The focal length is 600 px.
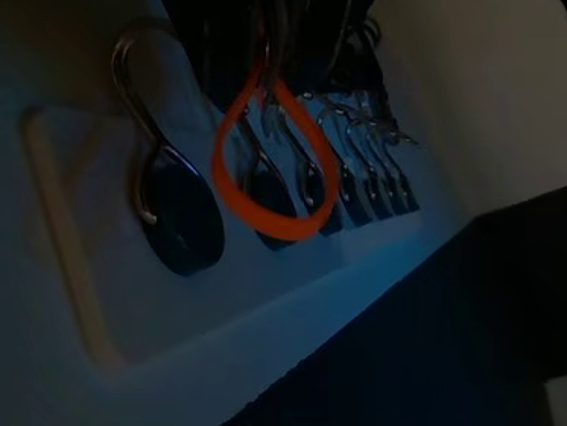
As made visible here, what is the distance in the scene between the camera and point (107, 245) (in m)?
0.083

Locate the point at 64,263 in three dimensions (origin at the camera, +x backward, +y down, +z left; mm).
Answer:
(-76, 7, 29)

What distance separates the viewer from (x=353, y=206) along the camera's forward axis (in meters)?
0.210

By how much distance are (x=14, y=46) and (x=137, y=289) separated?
0.129 feet

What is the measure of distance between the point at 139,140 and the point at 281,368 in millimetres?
56

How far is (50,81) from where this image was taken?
0.084 meters

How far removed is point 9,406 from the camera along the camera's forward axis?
6.5cm

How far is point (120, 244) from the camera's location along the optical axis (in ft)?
0.281

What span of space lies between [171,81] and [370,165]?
16.0 centimetres

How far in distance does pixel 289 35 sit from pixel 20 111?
38 millimetres

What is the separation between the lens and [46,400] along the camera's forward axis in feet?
0.225

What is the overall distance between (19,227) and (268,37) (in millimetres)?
42

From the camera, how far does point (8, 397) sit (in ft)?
0.212

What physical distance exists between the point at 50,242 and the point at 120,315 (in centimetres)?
1.4

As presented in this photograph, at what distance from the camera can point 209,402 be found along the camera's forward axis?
96 mm

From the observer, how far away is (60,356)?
0.235 ft

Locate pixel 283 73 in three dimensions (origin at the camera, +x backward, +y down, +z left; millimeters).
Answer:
(-87, -20, 0)

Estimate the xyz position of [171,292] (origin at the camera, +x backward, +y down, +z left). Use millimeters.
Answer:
(-93, 12, 18)
